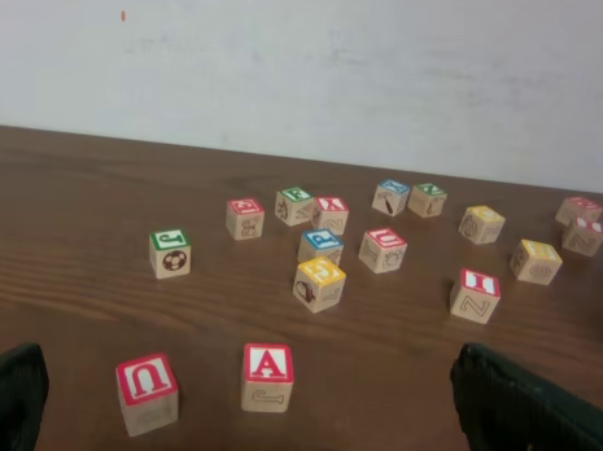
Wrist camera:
What's the remaining forward stroke to the picture block at (245,210)?
Options: 12.5 cm | 19.6 cm | 30.9 cm
Answer: 30.9 cm
The cube at (319,276) sideways from the fingers: how far?
Options: 5.9 cm to the left | 5.9 cm to the right
Answer: 5.9 cm to the right
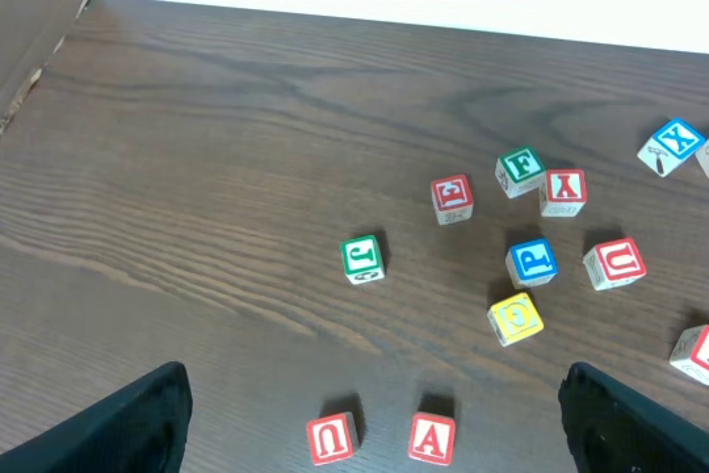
What's the remaining forward stroke to the yellow-topped cube at (514,314)?
Options: 10.9 cm | 19.3 cm
Answer: 19.3 cm
The yellow-topped cube at (514,314) sideways from the fingers: how far?
Options: 10.8 cm to the right | 10.8 cm to the left
Answer: 10.8 cm to the right
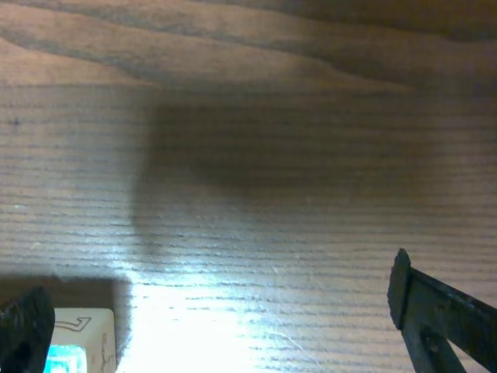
What's the remaining forward stroke to the block at (82,351)?
Answer: 1.0 cm
The block at (82,351) sideways from the fingers: how far?
Options: 4.6 cm to the left | 4.6 cm to the right
Answer: 4.6 cm to the left
